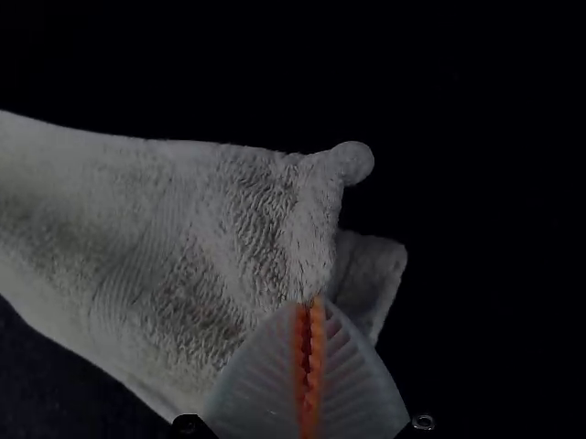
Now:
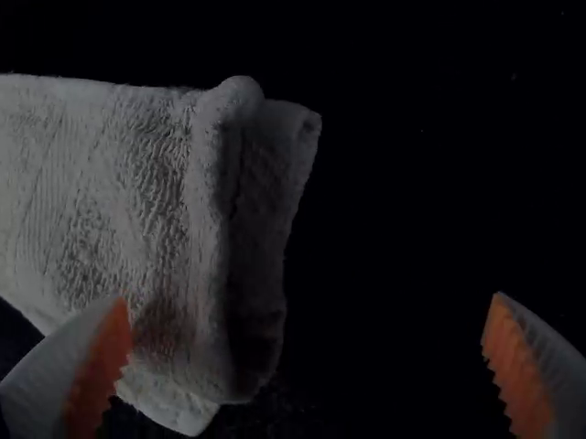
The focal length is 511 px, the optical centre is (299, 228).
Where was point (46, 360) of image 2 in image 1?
on the gripper
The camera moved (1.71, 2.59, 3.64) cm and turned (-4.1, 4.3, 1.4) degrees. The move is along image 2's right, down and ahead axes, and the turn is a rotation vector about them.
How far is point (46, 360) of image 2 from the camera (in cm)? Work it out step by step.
Same point in image 1: it moves with the camera, so can't triangulate
Estimated depth ≈ 9.1 cm
